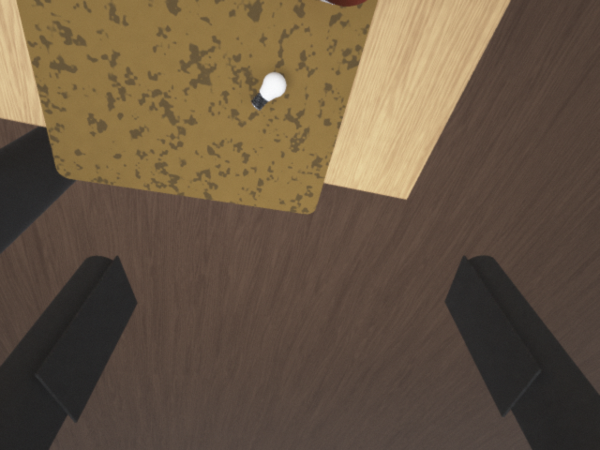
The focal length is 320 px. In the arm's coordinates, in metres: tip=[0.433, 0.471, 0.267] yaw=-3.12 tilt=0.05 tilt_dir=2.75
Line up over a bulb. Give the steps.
Bulb: at (269, 90)
Going straight down, the gripper lands at: (281, 91)
Gap right in the image: about -0.011 m
Gap up in the image: about 0.000 m
Image right, in the arm's axes = (cos(yaw), sin(yaw)) = (cos(-3.12), sin(-3.12)) = (-1.000, -0.022)
Image up, in the arm's axes = (-sin(yaw), cos(yaw)) = (0.022, -1.000)
Move = gap right * image right + gap up * image up = -0.011 * (-1.000, -0.022) + 0.000 * (0.022, -1.000) = (0.011, 0.000) m
Target = tip + move = (0.433, 0.471) + (0.011, 0.000) = (0.444, 0.471) m
Length of the move = sqrt(0.011^2 + 0.000^2) = 0.011 m
Lined up already (within 0.02 m)? 0.011 < 0.02, so yes
